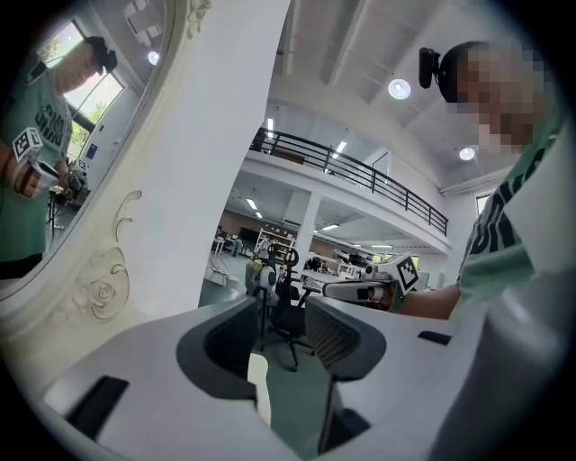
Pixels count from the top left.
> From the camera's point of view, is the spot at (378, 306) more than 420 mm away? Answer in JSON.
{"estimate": false}
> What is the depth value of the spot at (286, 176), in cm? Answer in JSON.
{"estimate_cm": 220.2}
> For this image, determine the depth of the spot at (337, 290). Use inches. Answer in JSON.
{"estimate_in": 8.8}
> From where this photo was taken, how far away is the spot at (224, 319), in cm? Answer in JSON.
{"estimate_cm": 5.8}
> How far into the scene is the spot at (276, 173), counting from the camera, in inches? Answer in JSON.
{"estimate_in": 86.5}
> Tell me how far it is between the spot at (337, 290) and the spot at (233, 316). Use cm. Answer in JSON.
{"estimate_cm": 21.1}
